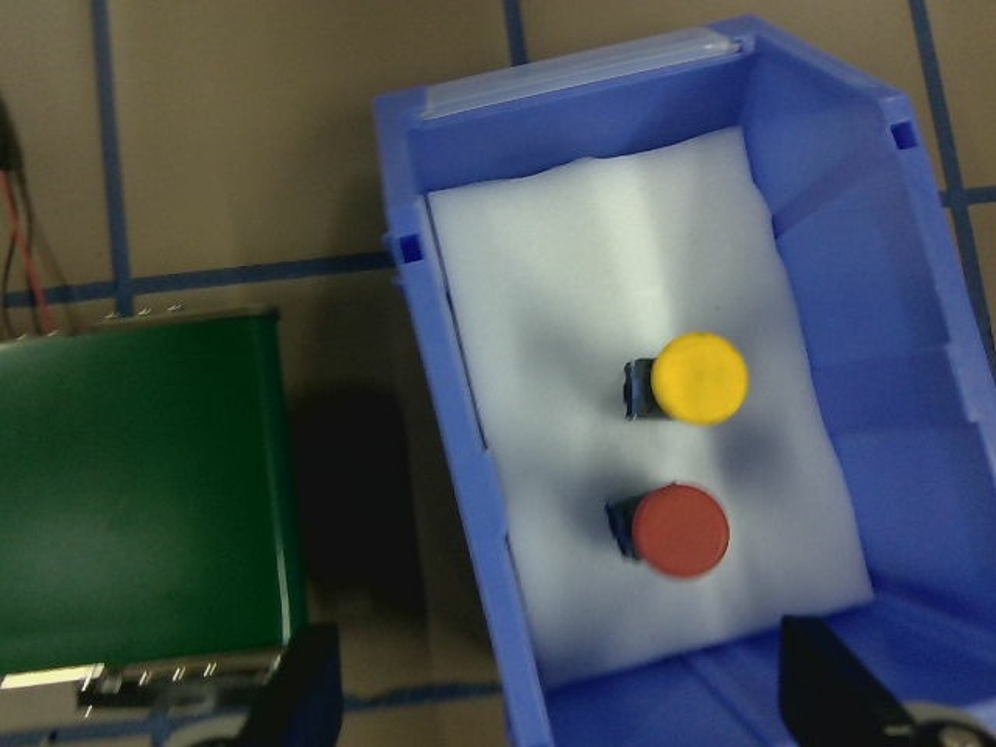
what in-plane offset gets the end effector aligned with the blue bin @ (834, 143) in the wrist cam view
A rough figure will do.
Answer:
Right 15 centimeters, up 15 centimeters.
teleop check: sideways distance from claw to the red cap? A rough figure will do.
Answer:
Right 7 centimeters.
